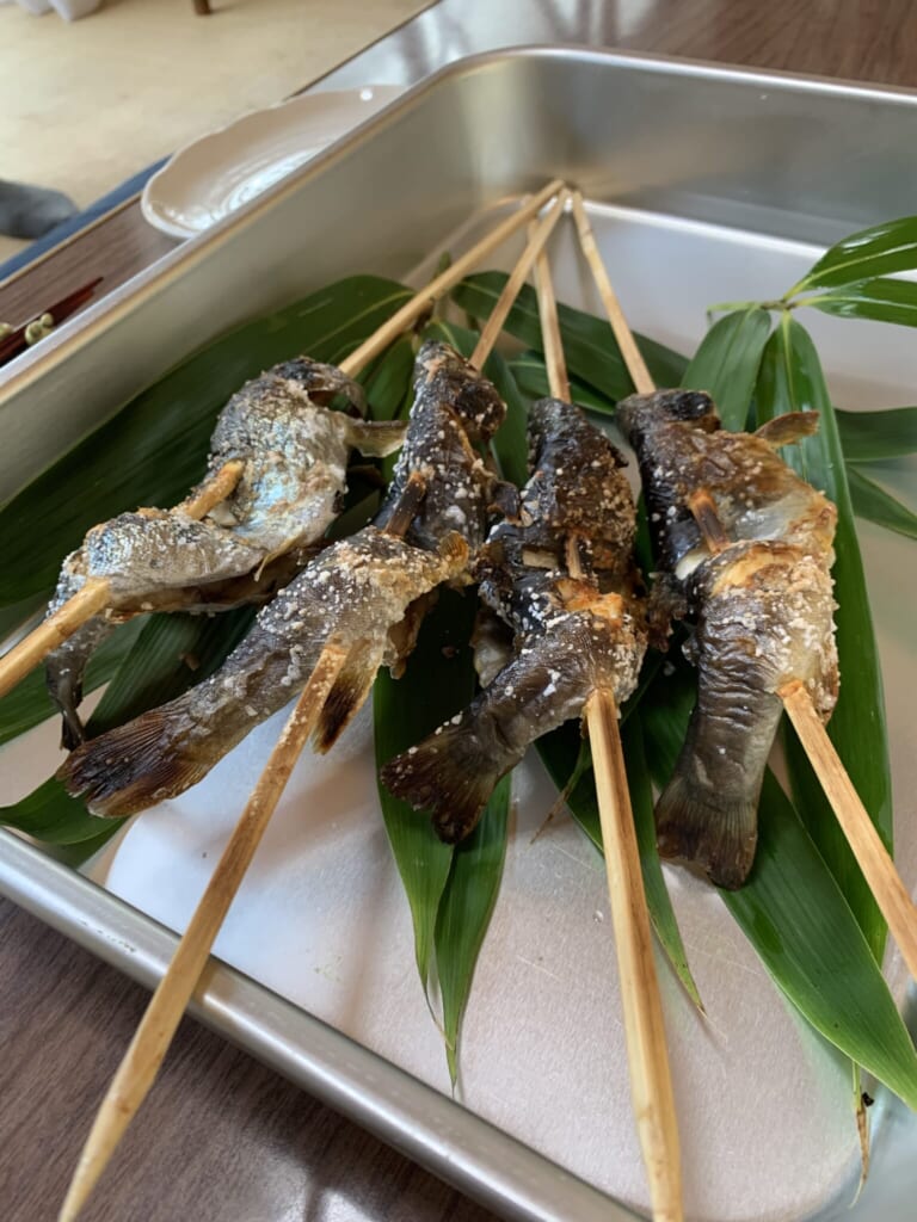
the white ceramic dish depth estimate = 57.9 centimetres
